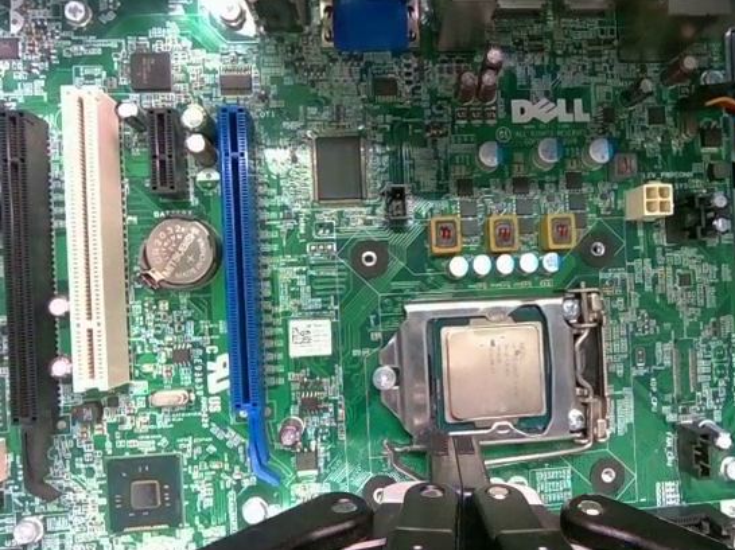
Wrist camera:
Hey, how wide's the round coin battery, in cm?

about 2.3 centimetres

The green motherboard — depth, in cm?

about 17.2 centimetres

